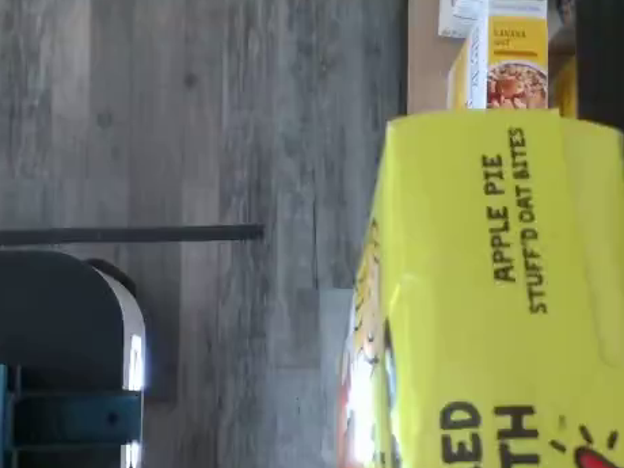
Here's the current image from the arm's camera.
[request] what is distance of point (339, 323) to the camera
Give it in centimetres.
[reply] 100.7 cm
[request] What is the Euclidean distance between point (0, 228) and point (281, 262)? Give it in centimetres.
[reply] 34.9 cm
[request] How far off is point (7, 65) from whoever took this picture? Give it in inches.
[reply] 41.9 in
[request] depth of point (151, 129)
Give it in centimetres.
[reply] 105.0 cm
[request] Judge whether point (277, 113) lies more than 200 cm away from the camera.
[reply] no
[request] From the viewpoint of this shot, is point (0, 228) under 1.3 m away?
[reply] yes
